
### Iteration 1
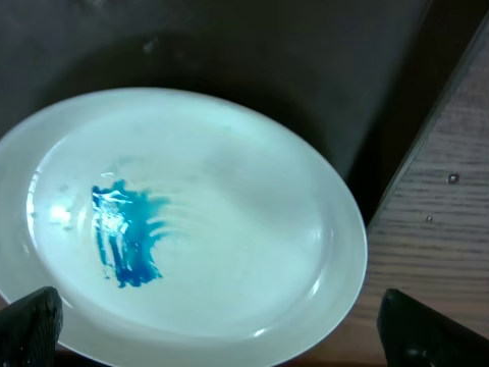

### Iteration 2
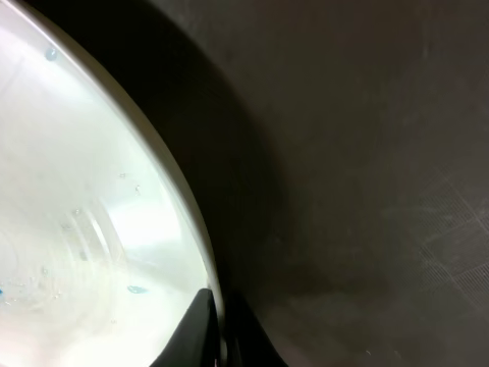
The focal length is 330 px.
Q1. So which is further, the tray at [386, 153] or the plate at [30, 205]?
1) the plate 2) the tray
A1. 1) the plate

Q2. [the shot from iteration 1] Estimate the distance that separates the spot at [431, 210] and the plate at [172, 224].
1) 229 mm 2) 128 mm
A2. 2) 128 mm

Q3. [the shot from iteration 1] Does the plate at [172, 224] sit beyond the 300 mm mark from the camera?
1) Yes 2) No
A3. 2) No

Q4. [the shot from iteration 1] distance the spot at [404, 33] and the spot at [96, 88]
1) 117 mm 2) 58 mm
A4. 1) 117 mm

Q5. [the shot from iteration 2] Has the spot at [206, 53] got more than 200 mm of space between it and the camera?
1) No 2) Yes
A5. 1) No

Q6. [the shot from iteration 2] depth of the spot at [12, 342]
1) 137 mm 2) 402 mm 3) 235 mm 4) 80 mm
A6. 1) 137 mm

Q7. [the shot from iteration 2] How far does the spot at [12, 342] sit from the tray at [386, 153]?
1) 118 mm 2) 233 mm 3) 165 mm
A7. 3) 165 mm

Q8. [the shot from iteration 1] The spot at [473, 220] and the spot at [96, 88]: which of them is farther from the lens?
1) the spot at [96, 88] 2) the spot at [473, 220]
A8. 2) the spot at [473, 220]

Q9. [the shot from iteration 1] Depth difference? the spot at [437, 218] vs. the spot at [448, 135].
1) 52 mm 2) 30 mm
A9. 2) 30 mm

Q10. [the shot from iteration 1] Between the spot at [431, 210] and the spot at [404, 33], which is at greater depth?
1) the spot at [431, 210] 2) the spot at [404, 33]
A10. 1) the spot at [431, 210]

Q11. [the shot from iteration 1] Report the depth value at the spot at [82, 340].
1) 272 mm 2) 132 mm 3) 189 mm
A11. 3) 189 mm

